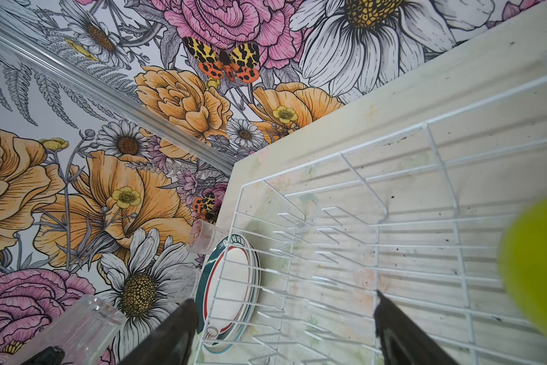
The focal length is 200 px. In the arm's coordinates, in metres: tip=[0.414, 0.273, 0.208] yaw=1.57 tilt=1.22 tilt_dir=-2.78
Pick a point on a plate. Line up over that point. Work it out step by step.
Plate: pixel (221, 330)
Where the gripper would land: (419, 327)
Gap right in the picture ≈ -0.330 m
Gap up in the picture ≈ 0.012 m
Picture right, in the arm's axes = (cos(yaw), sin(yaw)) = (cos(1.57), sin(1.57)) = (0.001, 1.000)
Picture up, in the arm's axes = (-sin(yaw), cos(yaw)) = (-1.000, 0.001)
Move = gap right * picture right + gap up * picture up = -0.330 * (0.001, 1.000) + 0.012 * (-1.000, 0.001) = (-0.012, -0.330) m
New position = tip + move = (0.414, 0.273) + (-0.012, -0.330) = (0.402, -0.057) m
Distance to move = sqrt((-0.012)^2 + (-0.330)^2) = 0.330 m
Lined up already (within 0.02 m)? 0.330 >= 0.02, so no
